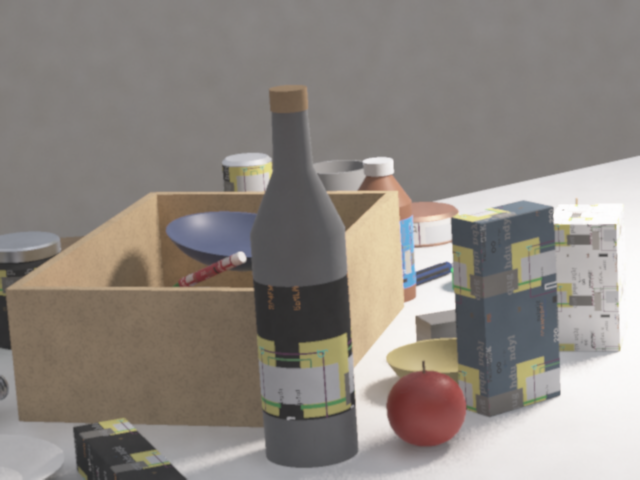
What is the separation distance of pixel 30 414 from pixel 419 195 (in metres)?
3.58

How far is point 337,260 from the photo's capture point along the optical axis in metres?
1.72

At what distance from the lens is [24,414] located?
1908 mm

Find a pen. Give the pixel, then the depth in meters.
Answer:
(211, 270), 2.005 meters

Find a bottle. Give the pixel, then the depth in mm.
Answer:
(302,302), 1713 mm

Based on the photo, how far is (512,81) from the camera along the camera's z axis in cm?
537.0

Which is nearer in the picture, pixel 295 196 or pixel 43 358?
pixel 295 196

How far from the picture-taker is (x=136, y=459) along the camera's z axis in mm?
1674

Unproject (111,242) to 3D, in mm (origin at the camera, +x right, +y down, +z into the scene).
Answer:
(-201, 2, 2103)

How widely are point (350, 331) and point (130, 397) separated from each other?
23.5cm

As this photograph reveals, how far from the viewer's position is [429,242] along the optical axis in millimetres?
2432

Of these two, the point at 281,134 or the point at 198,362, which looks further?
the point at 198,362

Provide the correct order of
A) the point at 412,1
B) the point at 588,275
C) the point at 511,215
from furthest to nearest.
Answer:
the point at 412,1, the point at 588,275, the point at 511,215

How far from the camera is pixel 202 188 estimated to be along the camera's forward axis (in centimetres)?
543.2

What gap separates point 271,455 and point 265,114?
144.11 inches

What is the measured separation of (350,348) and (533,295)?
0.19 meters

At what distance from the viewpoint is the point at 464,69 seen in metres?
5.36

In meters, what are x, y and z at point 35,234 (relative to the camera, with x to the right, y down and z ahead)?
(-0.282, -0.005, 2.163)

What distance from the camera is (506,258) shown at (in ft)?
5.98
